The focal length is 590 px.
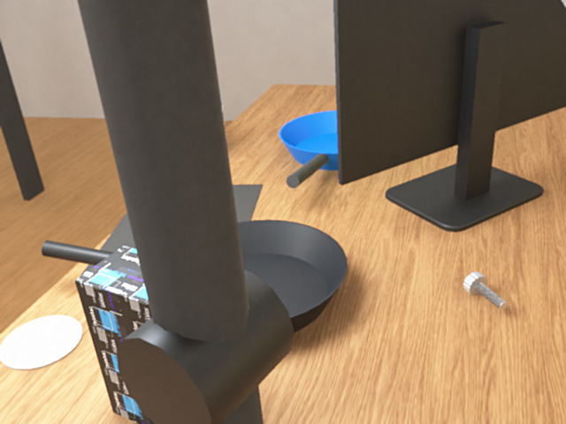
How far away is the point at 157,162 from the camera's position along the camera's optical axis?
0.32 metres

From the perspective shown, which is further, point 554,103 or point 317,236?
point 554,103

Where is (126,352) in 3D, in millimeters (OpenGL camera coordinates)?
(-105, -95, -395)

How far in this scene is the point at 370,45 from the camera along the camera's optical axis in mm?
756

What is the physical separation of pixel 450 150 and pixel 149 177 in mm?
923

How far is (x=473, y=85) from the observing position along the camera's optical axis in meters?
0.85

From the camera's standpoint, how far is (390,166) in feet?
2.82

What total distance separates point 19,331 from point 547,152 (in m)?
0.95

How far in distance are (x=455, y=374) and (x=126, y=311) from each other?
352mm

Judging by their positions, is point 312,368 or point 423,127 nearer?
point 312,368

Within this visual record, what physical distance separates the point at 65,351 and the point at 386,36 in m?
0.56

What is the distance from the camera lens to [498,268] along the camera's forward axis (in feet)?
2.58

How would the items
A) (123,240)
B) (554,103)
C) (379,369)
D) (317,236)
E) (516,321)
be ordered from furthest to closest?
(554,103), (123,240), (317,236), (516,321), (379,369)

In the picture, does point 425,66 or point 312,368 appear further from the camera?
point 425,66

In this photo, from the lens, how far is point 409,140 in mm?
860

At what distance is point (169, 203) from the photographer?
0.33 metres

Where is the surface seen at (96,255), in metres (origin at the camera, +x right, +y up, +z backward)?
(-0.246, -0.058, -0.773)

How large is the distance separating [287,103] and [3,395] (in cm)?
101.3

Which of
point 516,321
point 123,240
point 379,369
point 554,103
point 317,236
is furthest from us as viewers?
point 554,103

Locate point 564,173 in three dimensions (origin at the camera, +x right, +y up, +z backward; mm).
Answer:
(493, 67, -1024)

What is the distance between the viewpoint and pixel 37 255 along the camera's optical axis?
2713 millimetres

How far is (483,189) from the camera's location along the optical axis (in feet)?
3.13

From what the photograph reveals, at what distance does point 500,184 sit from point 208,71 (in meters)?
0.78
